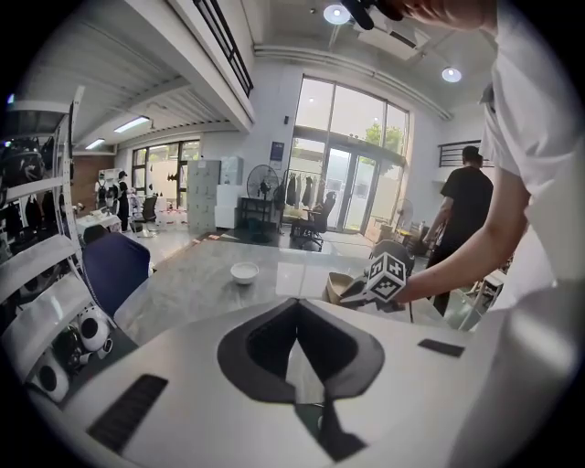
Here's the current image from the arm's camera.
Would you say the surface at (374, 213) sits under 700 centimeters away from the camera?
Yep.
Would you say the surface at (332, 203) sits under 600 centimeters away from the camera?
Yep.
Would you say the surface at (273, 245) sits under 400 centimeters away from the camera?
Yep.
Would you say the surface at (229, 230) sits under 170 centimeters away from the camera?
Nope.
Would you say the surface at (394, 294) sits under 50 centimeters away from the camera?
Yep.
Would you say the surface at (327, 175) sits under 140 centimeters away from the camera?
Nope.
